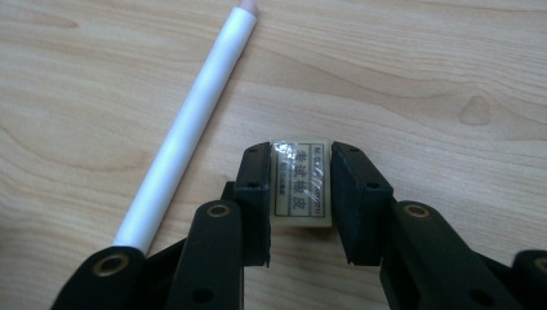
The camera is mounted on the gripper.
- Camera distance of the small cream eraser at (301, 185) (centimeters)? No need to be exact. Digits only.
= 8
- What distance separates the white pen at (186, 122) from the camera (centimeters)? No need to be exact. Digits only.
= 12
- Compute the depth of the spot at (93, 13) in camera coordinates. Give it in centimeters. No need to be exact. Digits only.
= 15
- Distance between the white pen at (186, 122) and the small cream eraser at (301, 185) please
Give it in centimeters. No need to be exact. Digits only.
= 6
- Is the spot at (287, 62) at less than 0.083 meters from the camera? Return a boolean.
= false
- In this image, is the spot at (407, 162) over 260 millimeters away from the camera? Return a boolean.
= false
